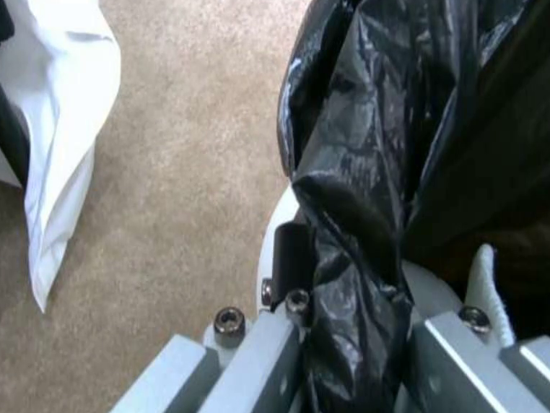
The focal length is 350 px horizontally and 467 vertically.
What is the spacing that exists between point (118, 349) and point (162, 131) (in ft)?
0.83

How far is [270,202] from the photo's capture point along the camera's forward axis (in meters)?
0.50

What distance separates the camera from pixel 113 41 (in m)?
0.35

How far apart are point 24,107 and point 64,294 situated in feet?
0.52

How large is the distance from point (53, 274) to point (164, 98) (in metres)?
0.26

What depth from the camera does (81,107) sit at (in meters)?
0.37

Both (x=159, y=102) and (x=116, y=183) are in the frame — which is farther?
(x=159, y=102)

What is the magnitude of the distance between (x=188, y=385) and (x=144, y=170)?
45.8 centimetres

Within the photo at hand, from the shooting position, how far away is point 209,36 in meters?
0.66

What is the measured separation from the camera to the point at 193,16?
69.0cm

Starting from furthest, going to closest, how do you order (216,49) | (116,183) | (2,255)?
1. (216,49)
2. (116,183)
3. (2,255)

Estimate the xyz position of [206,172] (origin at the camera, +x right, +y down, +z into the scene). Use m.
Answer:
(-0.098, -0.036, 0.514)

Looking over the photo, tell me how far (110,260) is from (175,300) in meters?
0.09

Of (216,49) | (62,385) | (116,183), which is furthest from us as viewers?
(216,49)

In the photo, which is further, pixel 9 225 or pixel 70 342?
pixel 9 225

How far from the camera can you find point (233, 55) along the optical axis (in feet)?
2.11

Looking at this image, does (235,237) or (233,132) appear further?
(233,132)

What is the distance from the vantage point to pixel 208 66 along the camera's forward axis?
0.62 metres

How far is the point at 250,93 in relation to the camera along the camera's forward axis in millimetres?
602

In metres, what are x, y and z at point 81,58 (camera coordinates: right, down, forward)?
(-0.194, -0.111, 0.364)

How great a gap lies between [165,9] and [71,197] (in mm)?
392

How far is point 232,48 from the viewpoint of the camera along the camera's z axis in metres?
0.65

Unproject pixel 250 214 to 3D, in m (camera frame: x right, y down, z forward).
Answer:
(-0.032, 0.009, 0.487)
